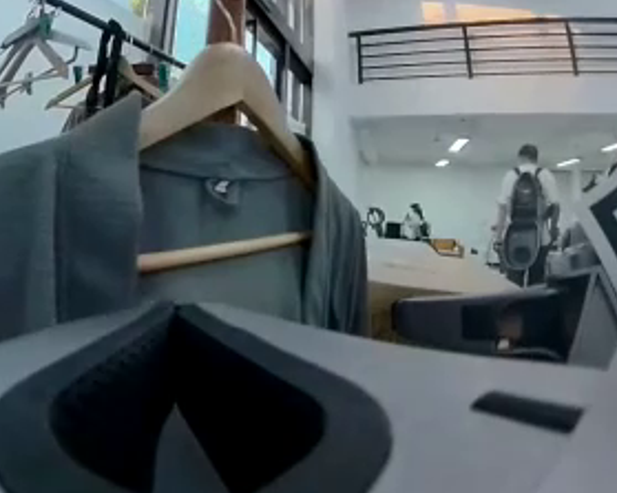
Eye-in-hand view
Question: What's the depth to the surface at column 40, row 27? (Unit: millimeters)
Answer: About 363 mm from the camera.

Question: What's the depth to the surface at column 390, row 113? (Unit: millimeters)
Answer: About 4465 mm from the camera.

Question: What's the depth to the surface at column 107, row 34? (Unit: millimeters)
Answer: About 590 mm from the camera.

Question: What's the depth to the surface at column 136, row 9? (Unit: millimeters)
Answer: About 1042 mm from the camera.

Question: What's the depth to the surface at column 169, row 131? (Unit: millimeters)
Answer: About 170 mm from the camera.

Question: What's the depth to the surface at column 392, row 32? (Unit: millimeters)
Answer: About 4268 mm from the camera.

